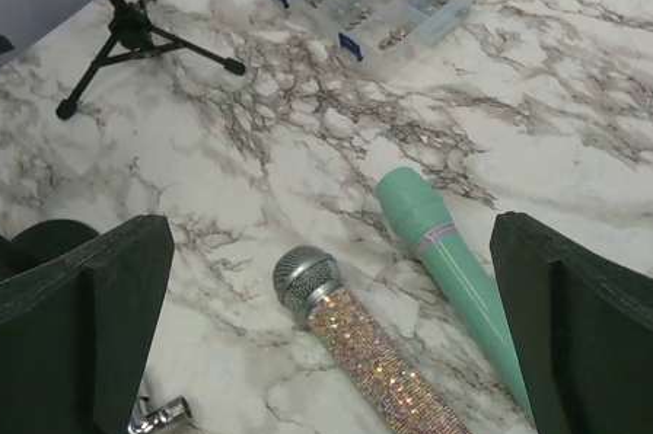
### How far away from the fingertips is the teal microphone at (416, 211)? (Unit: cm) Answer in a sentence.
The teal microphone at (416, 211) is located 28.8 cm from the end effector's fingertips.

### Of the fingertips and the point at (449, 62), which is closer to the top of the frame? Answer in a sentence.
The point at (449, 62) is closer to the top edge than the fingertips.

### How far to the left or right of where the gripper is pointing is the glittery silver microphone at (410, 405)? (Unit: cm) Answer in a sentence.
The sideways correction needed to align the end effector with the glittery silver microphone at (410, 405) is 4.2 cm right.

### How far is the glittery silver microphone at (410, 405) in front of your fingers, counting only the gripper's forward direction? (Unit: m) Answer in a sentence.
The approach depth from the fingertips to the glittery silver microphone at (410, 405) is about 0.029 m.

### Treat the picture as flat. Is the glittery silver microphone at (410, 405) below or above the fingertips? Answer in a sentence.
The glittery silver microphone at (410, 405) appears below the fingertips in the picture.

